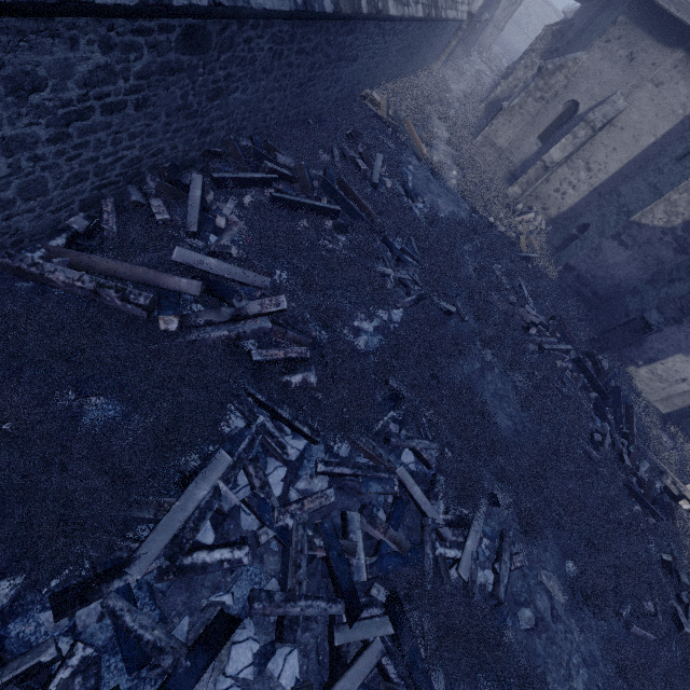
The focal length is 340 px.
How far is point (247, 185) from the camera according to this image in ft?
22.4

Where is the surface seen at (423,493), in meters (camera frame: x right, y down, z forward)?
(1.30, 2.47, 5.76)

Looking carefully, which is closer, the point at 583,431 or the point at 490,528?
the point at 490,528

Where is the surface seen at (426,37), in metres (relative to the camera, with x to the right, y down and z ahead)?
(3.59, -13.56, 15.20)

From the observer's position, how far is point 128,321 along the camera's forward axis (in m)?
4.46

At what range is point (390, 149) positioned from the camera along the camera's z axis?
39.2ft

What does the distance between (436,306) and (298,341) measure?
4.14 meters

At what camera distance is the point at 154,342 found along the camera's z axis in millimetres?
4305

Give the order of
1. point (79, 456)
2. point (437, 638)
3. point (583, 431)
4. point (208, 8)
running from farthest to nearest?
point (583, 431) > point (437, 638) > point (208, 8) > point (79, 456)

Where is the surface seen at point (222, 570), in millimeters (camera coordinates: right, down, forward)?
(-1367, 2523, 3854)

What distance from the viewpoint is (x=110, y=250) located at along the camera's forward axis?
4.68 m

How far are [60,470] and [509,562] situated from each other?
21.1 feet

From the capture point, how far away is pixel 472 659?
4.57 metres

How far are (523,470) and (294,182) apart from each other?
7.77m

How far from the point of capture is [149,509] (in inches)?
143

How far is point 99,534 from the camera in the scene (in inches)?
129

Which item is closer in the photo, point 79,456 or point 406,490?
point 79,456

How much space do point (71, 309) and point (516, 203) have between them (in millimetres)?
17197

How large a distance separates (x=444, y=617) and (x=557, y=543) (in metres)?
3.62

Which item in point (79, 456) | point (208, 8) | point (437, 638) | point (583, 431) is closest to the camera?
point (79, 456)

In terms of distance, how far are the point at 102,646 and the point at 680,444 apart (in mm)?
16958

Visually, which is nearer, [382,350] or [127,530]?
[127,530]

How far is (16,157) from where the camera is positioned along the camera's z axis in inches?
138
